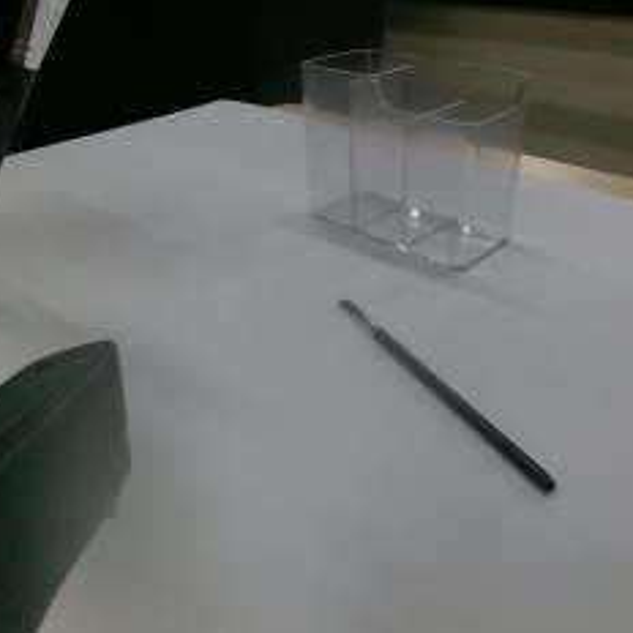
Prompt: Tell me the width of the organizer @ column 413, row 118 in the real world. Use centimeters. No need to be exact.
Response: 13

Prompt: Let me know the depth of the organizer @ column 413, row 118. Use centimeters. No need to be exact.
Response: 31

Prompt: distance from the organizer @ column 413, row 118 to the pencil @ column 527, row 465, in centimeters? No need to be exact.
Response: 19

